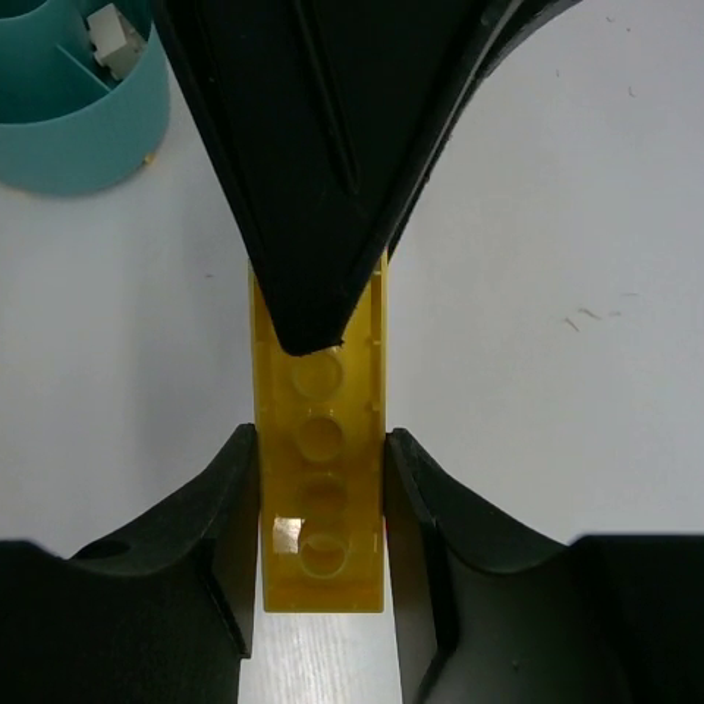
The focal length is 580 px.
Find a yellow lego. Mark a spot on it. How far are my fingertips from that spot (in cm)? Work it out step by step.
Where the fingertips would meet: pixel (324, 443), depth ≈ 14.9 cm
Yellow lego: pixel (321, 399), depth ≈ 13.6 cm
Ahead = object depth - fingertip depth = 13.6 - 14.9 = -1.3 cm
Right of the fingertips ≈ 0.0 cm
Down from the fingertips ≈ -1.2 cm
Total distance = √(ahead² + right² + down²) = √((-1.3)² + 0.0² + (-1.2)²) = 1.8 cm
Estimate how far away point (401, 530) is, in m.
0.11
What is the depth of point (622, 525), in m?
0.39
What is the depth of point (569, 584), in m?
0.04
